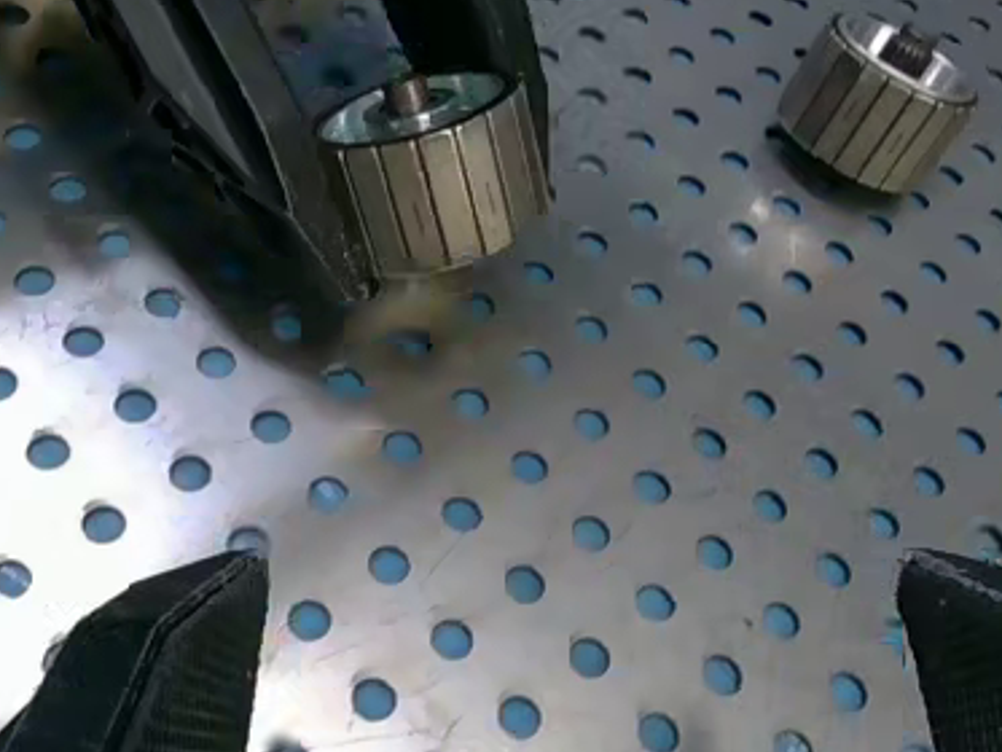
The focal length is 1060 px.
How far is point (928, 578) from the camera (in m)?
0.098
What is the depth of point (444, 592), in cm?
15.6
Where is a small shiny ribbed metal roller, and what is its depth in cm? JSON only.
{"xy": [877, 103], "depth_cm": 20.4}
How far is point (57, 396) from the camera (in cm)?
15.9
